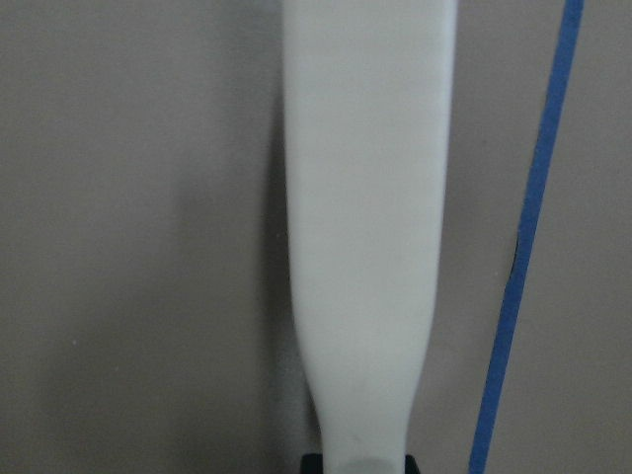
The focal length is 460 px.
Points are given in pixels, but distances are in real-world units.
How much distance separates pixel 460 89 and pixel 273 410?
19.8 cm

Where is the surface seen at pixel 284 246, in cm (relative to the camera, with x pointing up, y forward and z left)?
(-0.6, 24.1, 1.7)

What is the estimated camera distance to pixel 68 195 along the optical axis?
230 mm

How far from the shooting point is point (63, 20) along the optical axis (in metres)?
0.22

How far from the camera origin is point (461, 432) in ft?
0.85

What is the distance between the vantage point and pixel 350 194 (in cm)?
10.6

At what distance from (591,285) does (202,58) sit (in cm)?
23.9

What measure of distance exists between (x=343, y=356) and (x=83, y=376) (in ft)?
0.63

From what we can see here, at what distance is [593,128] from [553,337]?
0.377 feet

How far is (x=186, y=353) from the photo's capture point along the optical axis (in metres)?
0.25

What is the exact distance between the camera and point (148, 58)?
0.732 ft

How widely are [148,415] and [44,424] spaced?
0.184 ft

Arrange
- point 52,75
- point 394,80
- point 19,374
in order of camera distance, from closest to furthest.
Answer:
point 394,80, point 52,75, point 19,374

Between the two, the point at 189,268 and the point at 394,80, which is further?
the point at 189,268

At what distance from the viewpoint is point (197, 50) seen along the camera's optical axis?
22.4 cm

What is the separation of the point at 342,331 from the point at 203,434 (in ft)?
0.58

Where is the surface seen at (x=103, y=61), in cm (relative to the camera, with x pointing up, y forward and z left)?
(8.5, 22.2, 10.4)

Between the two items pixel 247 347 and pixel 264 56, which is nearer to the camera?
pixel 264 56

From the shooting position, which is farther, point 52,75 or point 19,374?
point 19,374

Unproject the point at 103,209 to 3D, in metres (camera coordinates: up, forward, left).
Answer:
(0.013, 0.232, 0.109)

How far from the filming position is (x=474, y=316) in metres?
0.25

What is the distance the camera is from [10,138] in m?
0.23

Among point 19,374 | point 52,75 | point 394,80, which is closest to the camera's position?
point 394,80
